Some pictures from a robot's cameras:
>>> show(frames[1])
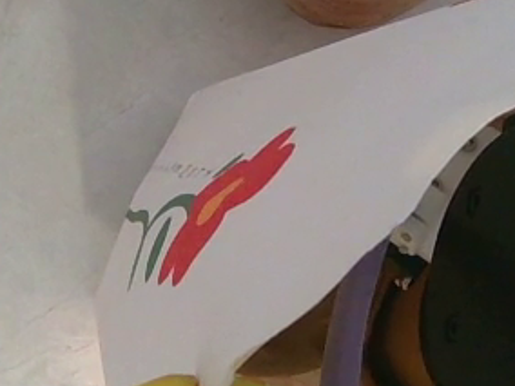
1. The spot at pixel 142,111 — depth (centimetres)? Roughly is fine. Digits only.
35
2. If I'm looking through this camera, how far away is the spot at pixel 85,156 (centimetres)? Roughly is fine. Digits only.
34
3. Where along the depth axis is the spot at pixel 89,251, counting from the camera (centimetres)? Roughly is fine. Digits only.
34
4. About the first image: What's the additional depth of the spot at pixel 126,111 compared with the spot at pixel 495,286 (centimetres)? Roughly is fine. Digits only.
21
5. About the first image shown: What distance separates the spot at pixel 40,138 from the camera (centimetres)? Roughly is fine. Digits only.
34
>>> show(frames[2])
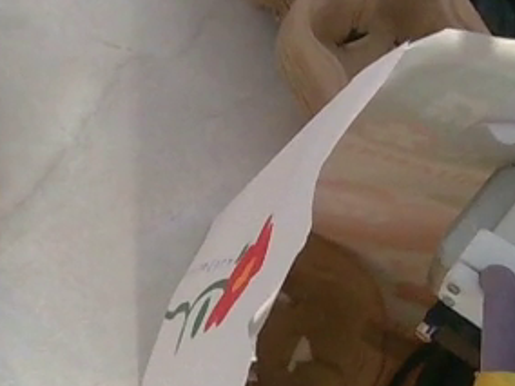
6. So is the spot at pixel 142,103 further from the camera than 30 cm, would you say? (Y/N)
Y
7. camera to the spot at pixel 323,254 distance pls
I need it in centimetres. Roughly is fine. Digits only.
40
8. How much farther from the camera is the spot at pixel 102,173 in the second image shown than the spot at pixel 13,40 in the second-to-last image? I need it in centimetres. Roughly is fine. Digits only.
8
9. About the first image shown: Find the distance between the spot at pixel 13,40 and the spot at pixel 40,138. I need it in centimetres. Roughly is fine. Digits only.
5
